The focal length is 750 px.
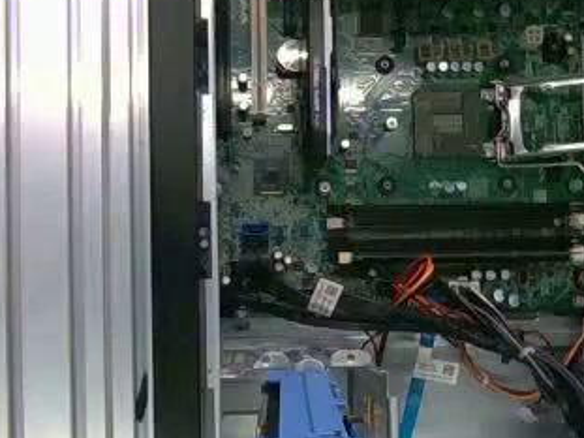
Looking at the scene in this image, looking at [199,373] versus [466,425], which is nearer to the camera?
[199,373]

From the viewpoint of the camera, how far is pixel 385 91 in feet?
1.544

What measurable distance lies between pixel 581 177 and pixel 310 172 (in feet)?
0.551

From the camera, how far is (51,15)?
0.481m

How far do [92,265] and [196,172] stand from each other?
7.44 inches

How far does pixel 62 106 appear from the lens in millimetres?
476

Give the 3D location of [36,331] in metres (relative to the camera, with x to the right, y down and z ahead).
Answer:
(-0.161, 0.071, 0.461)

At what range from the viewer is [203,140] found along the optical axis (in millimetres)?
310

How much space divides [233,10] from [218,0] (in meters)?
0.011

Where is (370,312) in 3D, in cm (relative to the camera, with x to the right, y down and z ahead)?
(4.0, 4.9, 38.4)

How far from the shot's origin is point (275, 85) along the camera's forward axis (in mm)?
463

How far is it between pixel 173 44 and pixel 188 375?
0.437 ft

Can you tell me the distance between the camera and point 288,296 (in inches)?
15.45

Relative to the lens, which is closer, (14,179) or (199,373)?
(199,373)

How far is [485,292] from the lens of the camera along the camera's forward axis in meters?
0.455

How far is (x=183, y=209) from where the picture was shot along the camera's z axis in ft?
0.984

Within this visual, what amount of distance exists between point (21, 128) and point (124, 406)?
0.188 m

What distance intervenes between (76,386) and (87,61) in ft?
0.679

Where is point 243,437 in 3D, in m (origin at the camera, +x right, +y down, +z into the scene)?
(-0.030, 0.135, 0.453)

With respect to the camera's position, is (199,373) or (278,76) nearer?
(199,373)

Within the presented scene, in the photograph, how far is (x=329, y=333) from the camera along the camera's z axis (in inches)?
17.75
